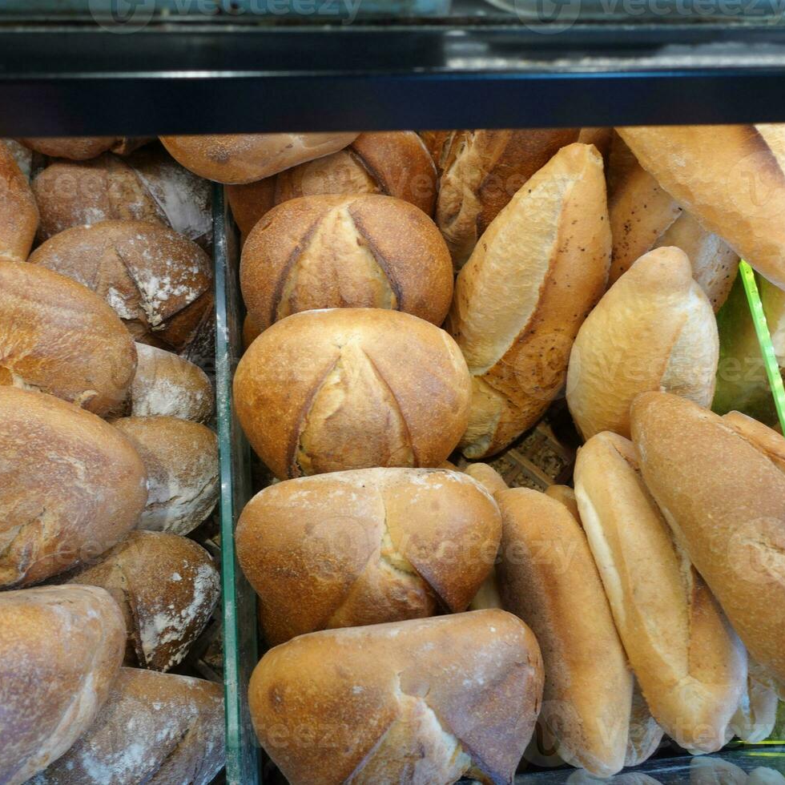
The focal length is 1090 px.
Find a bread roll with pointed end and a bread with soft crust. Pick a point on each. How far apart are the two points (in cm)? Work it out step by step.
Bread roll with pointed end: at (658, 601), depth ~ 76.7 cm
Bread with soft crust: at (530, 295), depth ~ 90.2 cm
Gap in the image plane ~ 23.9 cm
Depth gap = 90.2 - 76.7 = 13.5 cm
Distance = sqrt(gap in the image plane**2 + depth gap**2) = sqrt(23.9**2 + 13.5**2) = 27.4 cm
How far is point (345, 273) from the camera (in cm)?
87.2
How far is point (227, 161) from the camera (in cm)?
92.8
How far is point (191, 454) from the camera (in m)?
0.912
